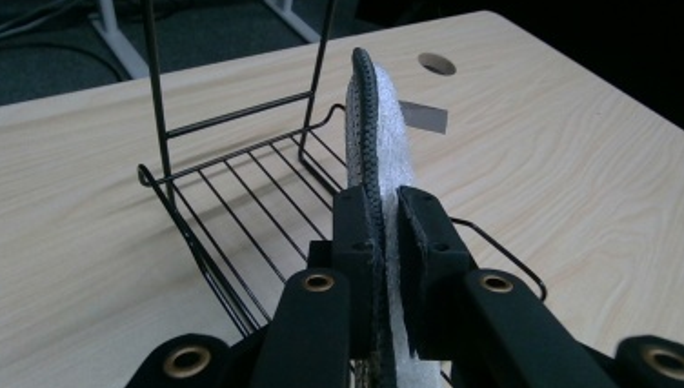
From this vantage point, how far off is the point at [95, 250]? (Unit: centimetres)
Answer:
In this image, the depth of the point at [95, 250] is roughly 23.0 centimetres.
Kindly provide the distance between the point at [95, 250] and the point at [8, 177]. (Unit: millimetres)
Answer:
Measured point to point, the point at [95, 250] and the point at [8, 177] are 80 millimetres apart.
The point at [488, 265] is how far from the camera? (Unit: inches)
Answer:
The distance between the lens and the point at [488, 265] is 11.5 inches.
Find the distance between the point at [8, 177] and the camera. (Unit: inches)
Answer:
In camera coordinates, the point at [8, 177] has a depth of 9.7 inches.
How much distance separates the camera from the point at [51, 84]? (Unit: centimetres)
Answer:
The point at [51, 84] sits 122.9 centimetres from the camera.
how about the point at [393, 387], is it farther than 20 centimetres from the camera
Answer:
no
